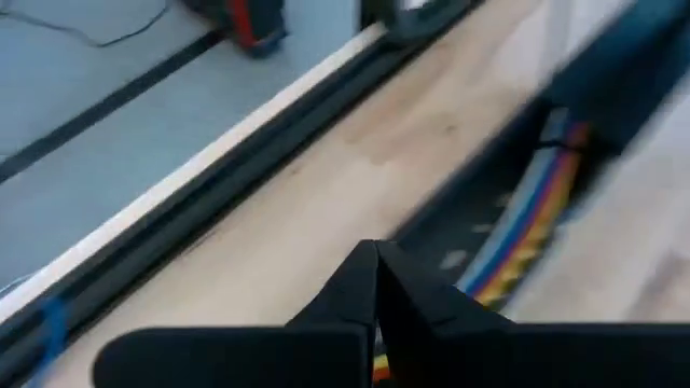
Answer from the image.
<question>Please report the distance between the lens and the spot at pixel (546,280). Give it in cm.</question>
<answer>17.7</answer>
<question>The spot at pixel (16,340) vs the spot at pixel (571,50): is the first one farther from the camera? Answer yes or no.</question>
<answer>No</answer>
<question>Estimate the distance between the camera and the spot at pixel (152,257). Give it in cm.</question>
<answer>17.2</answer>
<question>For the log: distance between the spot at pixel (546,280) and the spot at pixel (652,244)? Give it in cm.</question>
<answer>6.6</answer>
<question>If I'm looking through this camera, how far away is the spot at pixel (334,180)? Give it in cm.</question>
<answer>19.8</answer>
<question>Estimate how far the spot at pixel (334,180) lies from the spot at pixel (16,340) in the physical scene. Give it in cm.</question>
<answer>16.1</answer>
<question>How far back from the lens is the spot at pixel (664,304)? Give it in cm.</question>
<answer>17.3</answer>
